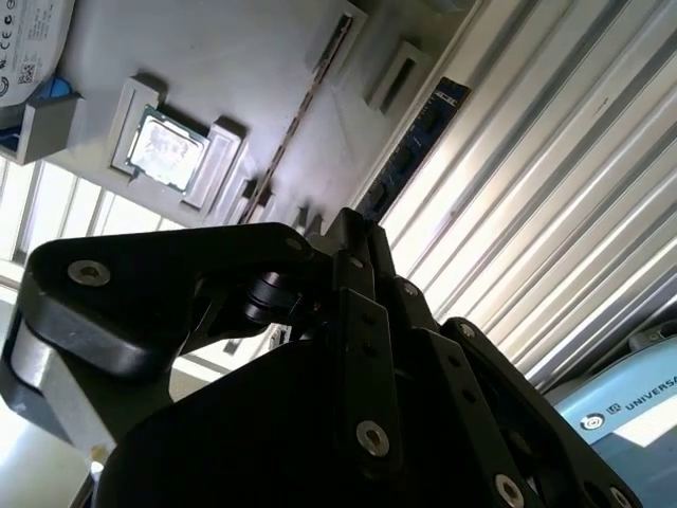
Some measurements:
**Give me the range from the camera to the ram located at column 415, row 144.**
145 mm

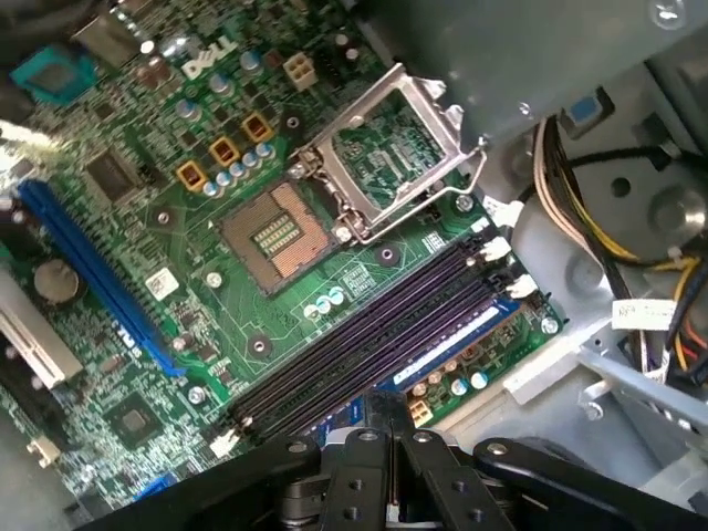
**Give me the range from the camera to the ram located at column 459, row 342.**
180 mm

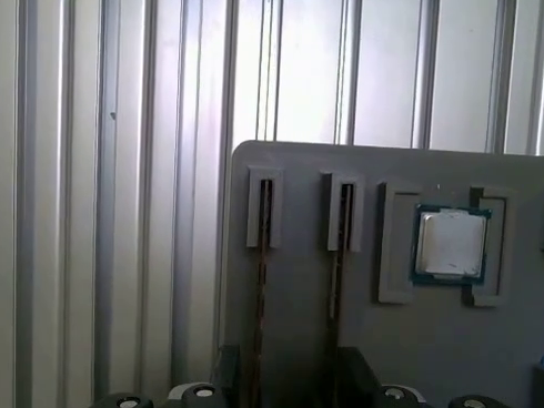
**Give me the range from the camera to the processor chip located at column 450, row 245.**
209 mm

